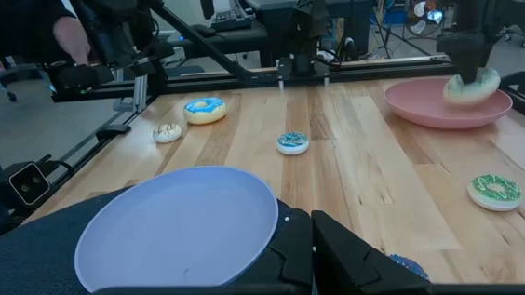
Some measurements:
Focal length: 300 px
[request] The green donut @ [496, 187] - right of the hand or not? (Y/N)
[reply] Y
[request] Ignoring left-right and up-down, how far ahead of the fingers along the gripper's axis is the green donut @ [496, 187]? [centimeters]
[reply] 20.2
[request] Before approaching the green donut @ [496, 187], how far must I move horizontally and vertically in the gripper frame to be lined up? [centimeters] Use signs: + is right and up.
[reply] 22.4, -7.7
